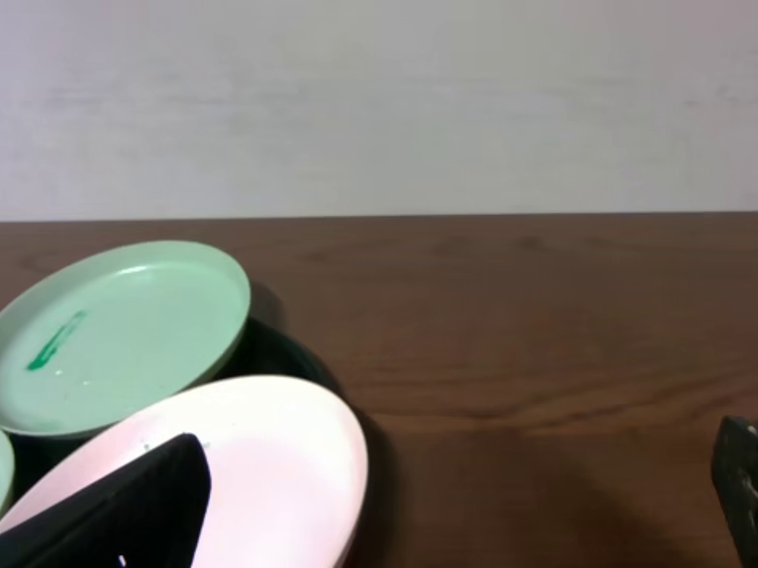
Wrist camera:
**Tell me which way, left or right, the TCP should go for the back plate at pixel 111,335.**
Left.

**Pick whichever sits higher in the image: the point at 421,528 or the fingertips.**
The fingertips.

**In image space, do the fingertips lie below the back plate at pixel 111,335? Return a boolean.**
True.

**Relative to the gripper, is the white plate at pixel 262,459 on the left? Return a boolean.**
True

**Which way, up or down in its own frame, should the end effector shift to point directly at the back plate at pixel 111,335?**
Down.

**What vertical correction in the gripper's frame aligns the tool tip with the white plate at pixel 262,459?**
14.6 centimetres down.

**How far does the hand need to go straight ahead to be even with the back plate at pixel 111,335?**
Around 25.4 centimetres.

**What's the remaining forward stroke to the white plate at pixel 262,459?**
Around 15.4 centimetres.

